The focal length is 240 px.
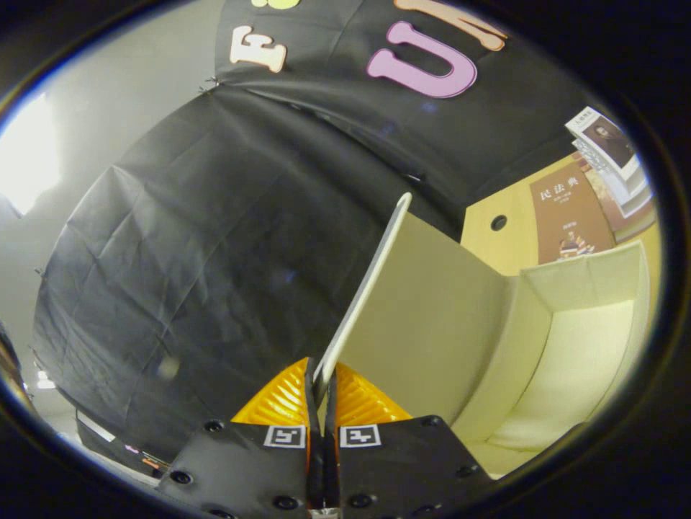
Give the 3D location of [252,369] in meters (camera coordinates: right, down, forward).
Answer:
(-0.268, 0.372, 0.588)

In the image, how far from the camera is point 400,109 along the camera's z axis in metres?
0.672

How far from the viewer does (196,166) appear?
675 mm

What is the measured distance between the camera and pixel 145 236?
57.4 cm

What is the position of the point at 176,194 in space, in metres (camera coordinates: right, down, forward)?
(-0.571, -0.268, 0.634)

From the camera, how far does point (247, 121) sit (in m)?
0.765

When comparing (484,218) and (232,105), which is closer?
(484,218)

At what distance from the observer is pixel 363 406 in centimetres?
8.5

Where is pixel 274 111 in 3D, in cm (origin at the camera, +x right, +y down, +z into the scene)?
(-27.4, -72.0, 77.4)

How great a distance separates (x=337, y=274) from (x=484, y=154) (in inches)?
28.42

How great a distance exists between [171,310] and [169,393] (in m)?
0.330

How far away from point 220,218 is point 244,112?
59.4cm

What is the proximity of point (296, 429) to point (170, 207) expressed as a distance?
2.757ft

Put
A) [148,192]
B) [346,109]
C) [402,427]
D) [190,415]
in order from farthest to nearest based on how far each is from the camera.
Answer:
[346,109], [148,192], [190,415], [402,427]

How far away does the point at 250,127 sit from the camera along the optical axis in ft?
2.505

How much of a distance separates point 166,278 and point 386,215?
773 mm

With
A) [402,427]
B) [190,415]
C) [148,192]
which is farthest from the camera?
[148,192]

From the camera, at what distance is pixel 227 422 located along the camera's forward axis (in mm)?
58

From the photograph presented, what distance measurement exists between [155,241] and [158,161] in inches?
15.69

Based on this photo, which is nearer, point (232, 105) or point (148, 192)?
point (148, 192)

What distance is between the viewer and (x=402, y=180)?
0.853 m

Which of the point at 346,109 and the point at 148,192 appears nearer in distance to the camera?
the point at 148,192

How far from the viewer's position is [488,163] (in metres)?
0.682
